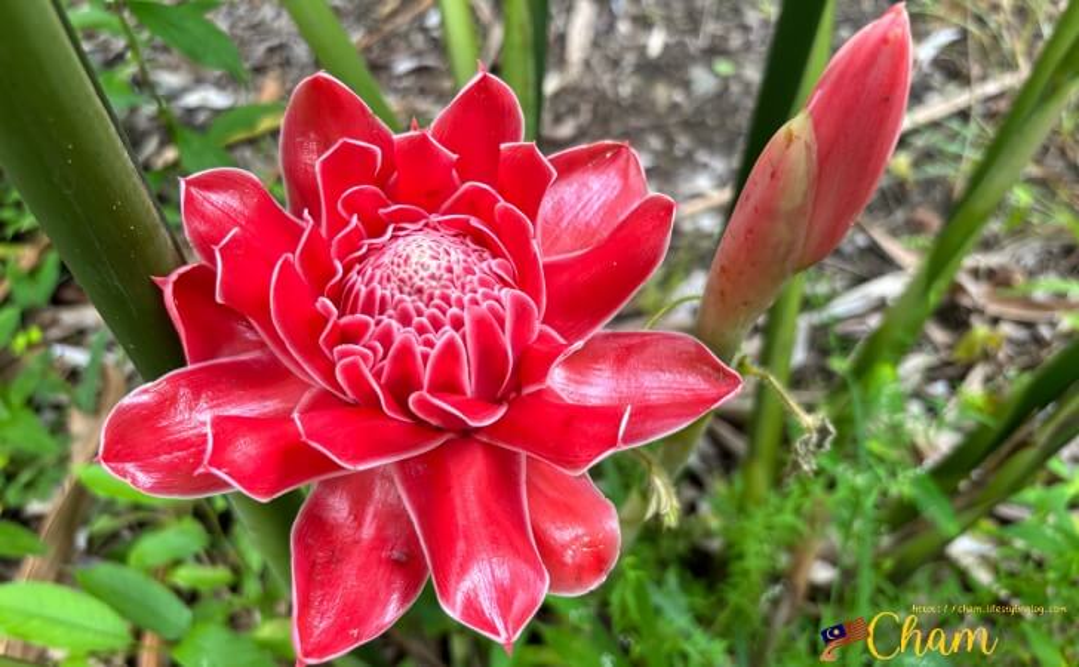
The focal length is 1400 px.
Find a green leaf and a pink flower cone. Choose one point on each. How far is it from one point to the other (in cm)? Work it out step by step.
Green leaf: pixel (137, 598), depth ≈ 44.0 cm
Pink flower cone: pixel (417, 362), depth ≈ 33.7 cm
Offset in the image plane ≈ 12.3 cm
Depth offset = 44.0 - 33.7 = 10.3 cm
Distance = sqrt(offset in the image plane^2 + depth offset^2) = sqrt(12.3^2 + 10.3^2) = 16.0 cm
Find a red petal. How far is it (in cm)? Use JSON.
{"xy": [183, 420], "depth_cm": 34.0}
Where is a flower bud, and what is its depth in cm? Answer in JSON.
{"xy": [762, 236], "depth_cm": 34.3}
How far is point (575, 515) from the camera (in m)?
0.36
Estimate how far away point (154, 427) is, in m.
0.34
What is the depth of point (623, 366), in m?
0.36
